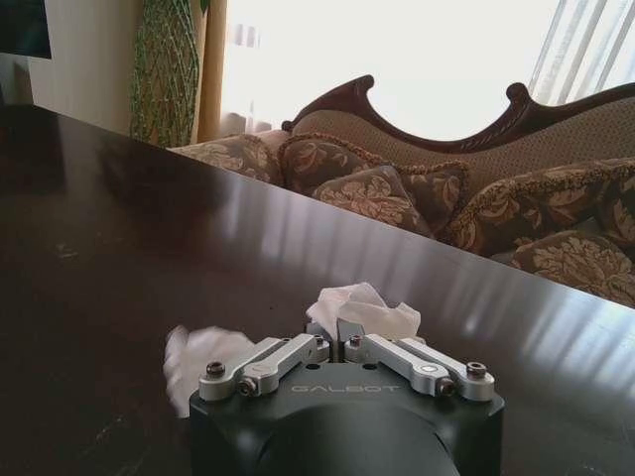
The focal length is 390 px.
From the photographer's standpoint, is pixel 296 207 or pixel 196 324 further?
pixel 296 207

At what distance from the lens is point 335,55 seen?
6.984 ft

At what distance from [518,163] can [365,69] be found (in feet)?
3.482

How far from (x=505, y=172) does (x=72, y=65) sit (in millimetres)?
2332

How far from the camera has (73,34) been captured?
2.135 m

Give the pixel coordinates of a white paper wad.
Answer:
[363, 308]

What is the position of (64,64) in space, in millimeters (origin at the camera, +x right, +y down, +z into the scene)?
(-1388, -982, 2146)

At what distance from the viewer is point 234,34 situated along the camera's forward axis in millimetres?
2380

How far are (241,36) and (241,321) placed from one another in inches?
99.23

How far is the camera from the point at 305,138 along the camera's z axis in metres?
1.490

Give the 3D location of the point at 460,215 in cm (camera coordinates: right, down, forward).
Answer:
(49.8, -8.4, 130.9)

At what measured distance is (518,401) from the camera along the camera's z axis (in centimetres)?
21.2

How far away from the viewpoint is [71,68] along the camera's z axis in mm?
2188

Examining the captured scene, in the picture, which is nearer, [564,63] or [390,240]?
[390,240]

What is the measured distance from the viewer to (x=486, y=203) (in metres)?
1.239

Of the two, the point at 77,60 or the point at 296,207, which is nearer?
the point at 296,207

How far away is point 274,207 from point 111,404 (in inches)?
10.16

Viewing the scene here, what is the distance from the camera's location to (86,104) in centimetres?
233.9
